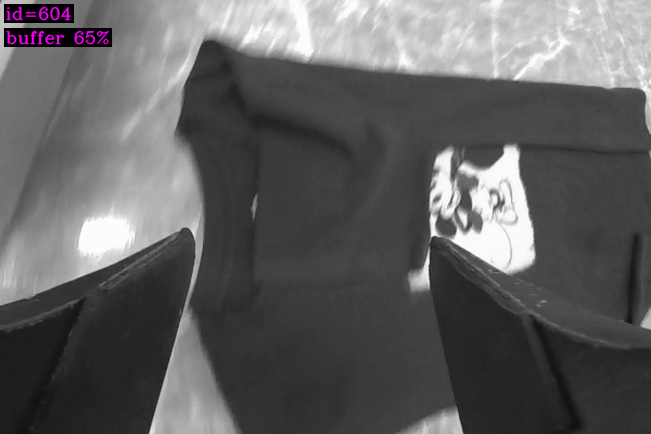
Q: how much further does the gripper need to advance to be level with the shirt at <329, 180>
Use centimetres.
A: 16.3 centimetres in the pointing direction.
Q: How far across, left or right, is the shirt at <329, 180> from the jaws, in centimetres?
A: 0.6 centimetres to the right to line up with the shirt at <329, 180>.
